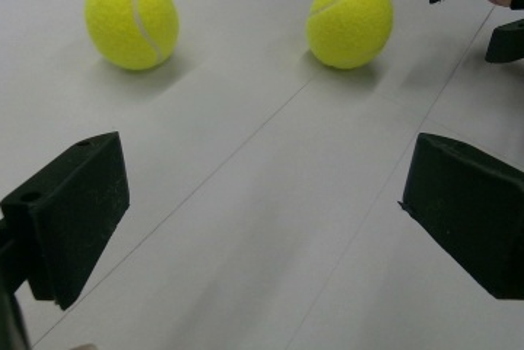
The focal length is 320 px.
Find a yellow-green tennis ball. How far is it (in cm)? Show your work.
Location: (133, 25)
Edge pixels: (90, 35), (176, 35)
Span in the image = 176 - 90 = 86 px
Physical span ≈ 5.9 cm
Depth = focal length * physical span / span in the image = 320 * 5.9 / 86 = 22.0 cm
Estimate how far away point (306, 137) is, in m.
0.226
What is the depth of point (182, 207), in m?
0.187
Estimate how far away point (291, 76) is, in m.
0.265
